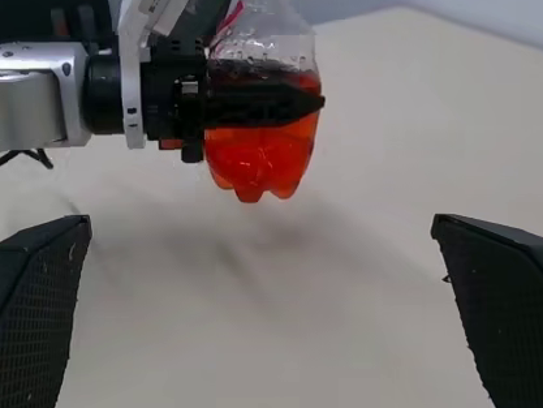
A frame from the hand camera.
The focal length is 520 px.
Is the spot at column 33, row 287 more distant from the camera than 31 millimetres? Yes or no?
yes
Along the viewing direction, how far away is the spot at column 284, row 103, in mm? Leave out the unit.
296
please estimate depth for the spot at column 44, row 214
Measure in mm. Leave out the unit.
406
